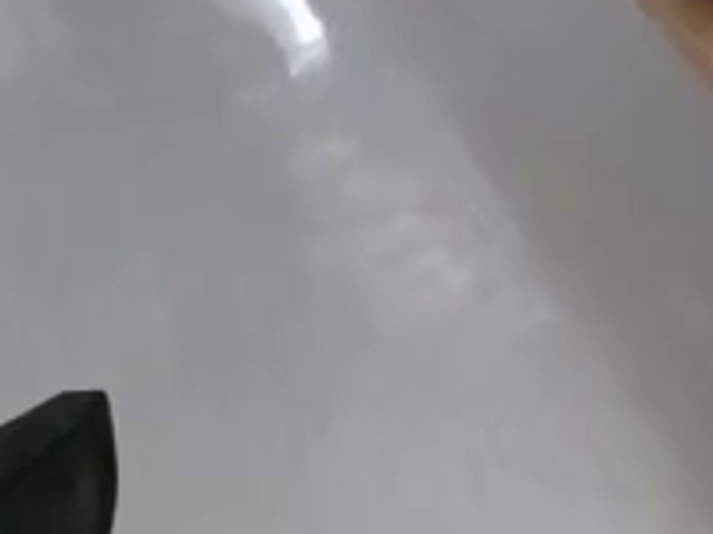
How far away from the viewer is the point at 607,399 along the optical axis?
40.9cm

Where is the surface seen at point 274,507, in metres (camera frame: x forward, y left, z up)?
(0.421, 0.029, -0.086)

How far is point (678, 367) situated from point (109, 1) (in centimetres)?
35.1

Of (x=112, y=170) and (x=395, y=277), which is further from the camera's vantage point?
(x=112, y=170)

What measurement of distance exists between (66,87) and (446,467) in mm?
285

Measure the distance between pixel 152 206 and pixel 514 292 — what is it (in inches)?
6.66

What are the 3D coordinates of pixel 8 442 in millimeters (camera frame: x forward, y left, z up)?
(92, 27, -14)

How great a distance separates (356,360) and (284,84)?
0.153 meters

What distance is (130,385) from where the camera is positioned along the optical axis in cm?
46.7

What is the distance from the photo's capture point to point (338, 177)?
1.634 feet

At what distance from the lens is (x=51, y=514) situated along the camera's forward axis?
3.55 inches

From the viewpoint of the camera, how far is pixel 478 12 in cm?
52.8

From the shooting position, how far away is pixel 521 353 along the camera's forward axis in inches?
16.87

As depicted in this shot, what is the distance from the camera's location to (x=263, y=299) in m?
0.473

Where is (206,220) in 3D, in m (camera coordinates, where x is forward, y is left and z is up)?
(0.504, 0.064, 0.020)

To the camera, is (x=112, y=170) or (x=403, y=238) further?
(x=112, y=170)

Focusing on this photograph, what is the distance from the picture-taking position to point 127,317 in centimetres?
48.7

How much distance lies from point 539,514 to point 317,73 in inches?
9.30

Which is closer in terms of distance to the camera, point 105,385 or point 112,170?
point 105,385

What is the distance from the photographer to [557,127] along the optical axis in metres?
0.481

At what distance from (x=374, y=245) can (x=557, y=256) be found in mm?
74
